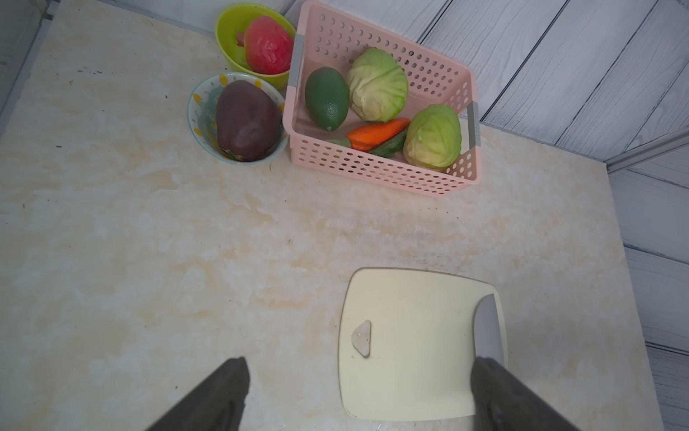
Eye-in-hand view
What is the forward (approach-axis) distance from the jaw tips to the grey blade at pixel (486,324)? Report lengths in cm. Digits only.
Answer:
22.7
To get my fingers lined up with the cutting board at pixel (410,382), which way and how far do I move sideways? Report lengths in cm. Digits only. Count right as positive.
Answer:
8.7
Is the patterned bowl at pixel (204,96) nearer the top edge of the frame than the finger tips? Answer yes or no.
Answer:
Yes.
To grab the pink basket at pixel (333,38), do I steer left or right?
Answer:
left
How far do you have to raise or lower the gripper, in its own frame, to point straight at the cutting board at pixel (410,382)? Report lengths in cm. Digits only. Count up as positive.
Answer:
-25.8
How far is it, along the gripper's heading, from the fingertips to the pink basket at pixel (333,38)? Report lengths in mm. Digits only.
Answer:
396
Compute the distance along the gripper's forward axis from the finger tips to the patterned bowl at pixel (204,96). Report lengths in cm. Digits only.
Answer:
27.1
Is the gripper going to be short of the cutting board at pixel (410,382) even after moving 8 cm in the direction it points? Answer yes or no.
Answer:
Yes.
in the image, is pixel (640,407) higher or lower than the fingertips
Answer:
Lower.
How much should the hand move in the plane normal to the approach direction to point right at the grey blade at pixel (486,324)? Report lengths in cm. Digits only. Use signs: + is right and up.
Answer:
[23.3, -24.0]
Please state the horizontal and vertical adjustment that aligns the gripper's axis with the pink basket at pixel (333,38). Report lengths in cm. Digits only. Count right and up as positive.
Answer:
[-2.3, 15.8]
